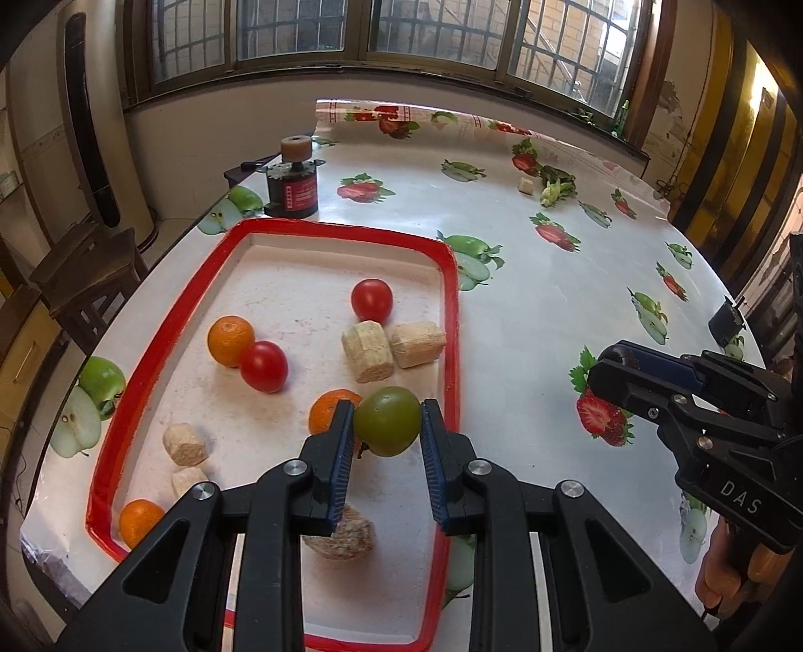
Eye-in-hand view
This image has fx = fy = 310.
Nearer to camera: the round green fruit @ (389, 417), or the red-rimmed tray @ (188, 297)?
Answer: round green fruit
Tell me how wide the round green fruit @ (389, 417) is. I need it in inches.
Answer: 1.0
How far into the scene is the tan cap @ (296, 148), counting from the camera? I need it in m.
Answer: 0.266
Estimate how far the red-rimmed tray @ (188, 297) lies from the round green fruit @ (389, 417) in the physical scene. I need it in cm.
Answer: 19.3
